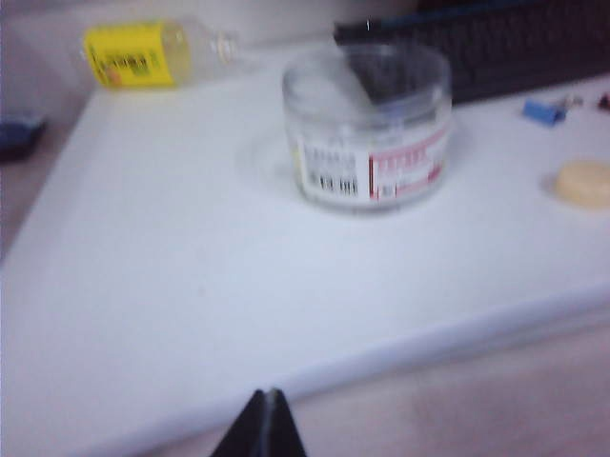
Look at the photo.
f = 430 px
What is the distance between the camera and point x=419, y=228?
245 mm
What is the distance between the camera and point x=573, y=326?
230 mm
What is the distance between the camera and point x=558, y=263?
214 mm
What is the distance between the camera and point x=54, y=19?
485 mm
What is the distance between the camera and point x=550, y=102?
337 mm
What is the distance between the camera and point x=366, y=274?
223 mm
